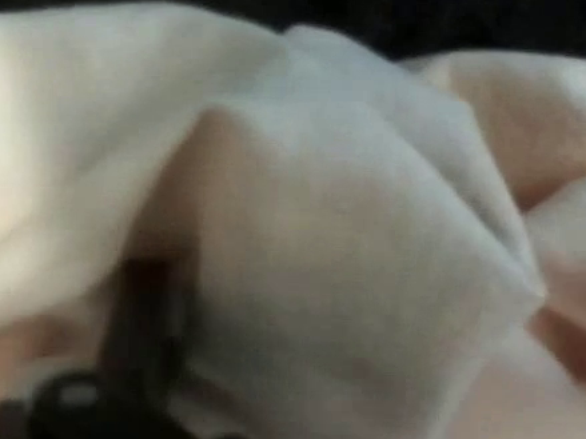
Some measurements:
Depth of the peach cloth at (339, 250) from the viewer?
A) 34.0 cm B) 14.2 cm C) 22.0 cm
B) 14.2 cm
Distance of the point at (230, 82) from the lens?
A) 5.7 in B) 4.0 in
A) 5.7 in
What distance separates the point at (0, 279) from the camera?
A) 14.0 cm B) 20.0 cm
A) 14.0 cm
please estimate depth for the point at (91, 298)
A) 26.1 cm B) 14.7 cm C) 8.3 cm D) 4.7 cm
B) 14.7 cm
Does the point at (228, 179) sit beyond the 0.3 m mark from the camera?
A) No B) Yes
A) No
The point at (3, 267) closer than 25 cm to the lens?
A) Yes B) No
A) Yes
